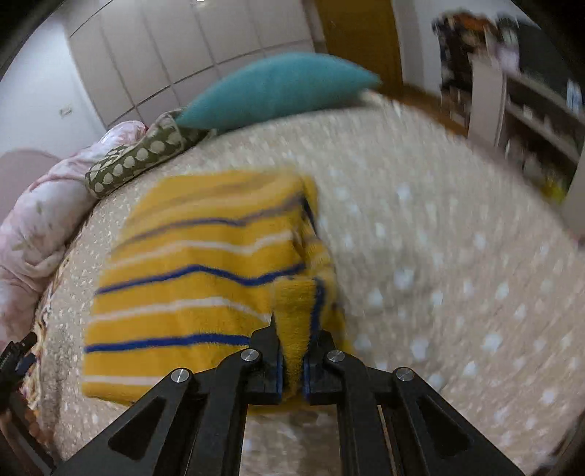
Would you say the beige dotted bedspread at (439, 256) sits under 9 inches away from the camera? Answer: yes
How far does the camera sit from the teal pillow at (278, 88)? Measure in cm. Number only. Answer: 35.1
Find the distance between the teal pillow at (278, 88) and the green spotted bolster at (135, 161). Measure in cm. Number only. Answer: 39.1
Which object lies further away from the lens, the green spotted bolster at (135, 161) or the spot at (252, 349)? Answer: green spotted bolster at (135, 161)
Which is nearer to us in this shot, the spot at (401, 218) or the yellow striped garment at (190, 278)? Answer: yellow striped garment at (190, 278)
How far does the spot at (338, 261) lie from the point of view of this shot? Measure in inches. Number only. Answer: 7.0
